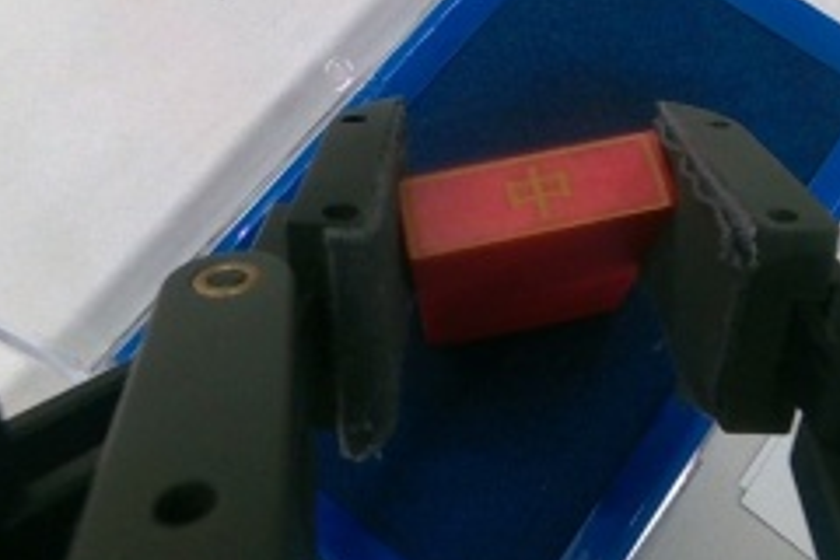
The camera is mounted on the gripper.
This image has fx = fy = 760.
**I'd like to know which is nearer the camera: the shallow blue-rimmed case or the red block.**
the red block

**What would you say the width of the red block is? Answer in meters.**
about 0.035 metres

